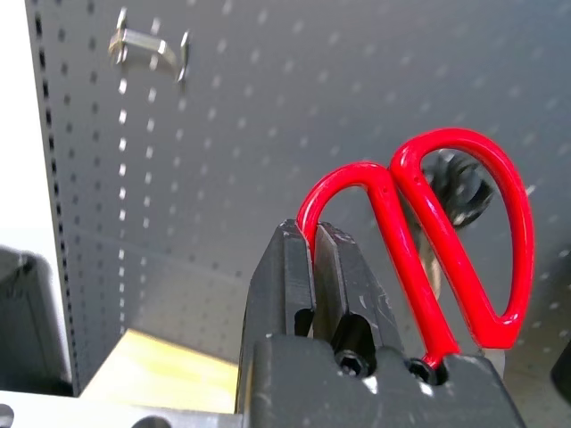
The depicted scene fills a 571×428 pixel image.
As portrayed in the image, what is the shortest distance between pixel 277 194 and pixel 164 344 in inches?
9.65

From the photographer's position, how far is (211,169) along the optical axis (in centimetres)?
27.3

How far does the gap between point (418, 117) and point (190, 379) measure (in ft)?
1.10

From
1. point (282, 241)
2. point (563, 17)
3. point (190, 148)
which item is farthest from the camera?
point (190, 148)

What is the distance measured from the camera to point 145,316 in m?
0.39

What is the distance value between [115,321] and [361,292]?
391 mm

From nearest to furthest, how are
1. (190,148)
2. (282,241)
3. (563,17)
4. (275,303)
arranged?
(275,303)
(282,241)
(563,17)
(190,148)

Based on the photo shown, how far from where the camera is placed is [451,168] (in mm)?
221

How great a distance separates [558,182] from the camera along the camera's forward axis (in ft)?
0.77

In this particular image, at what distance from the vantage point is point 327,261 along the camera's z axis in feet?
0.33

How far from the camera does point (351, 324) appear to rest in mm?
80

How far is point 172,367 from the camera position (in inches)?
15.03

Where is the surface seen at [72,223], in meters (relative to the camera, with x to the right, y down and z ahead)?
(-0.196, 0.008, 0.330)

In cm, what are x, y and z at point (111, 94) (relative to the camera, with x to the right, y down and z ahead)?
(-12.2, -8.7, 25.3)

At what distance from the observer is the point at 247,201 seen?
28.3cm

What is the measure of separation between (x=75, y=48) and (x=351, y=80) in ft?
0.61

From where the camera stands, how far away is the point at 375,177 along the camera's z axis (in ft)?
0.39

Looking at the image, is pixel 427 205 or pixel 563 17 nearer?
pixel 427 205

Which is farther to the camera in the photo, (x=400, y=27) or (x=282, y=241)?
(x=400, y=27)

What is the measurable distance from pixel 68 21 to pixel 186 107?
3.53 inches

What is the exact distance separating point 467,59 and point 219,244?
0.754ft

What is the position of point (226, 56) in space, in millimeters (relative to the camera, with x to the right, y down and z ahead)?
(-36, -102, 226)
